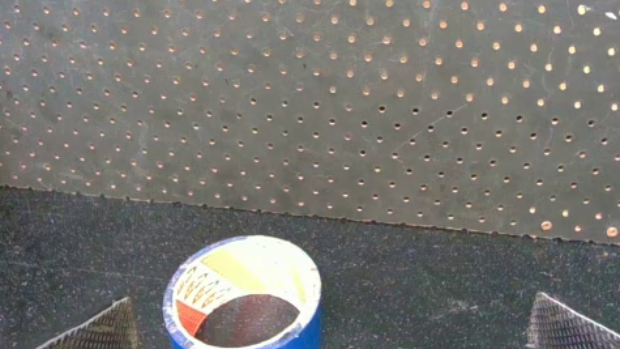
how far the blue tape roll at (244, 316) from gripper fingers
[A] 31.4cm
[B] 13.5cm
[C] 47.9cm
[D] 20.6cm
D
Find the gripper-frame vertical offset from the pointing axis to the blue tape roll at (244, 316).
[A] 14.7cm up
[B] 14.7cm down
B
